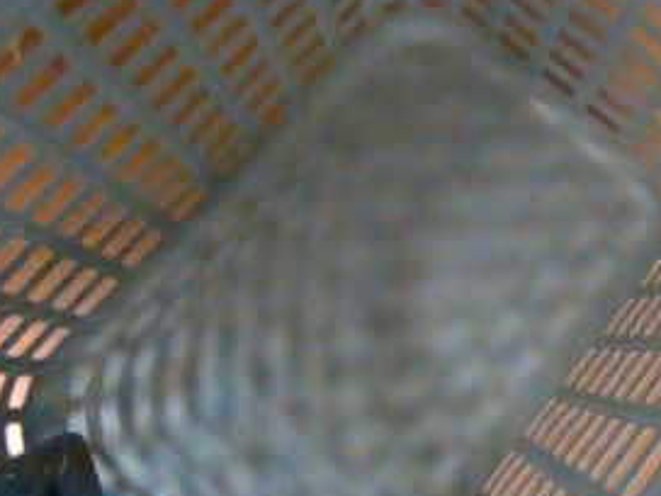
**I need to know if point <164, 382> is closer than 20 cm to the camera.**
no

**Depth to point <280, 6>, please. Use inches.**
15.3 in

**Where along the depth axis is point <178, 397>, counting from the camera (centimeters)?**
48.0 cm

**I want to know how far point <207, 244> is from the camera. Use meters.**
0.493 m

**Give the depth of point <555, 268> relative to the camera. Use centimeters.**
46.4 cm

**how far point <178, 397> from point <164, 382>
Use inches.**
0.5 in

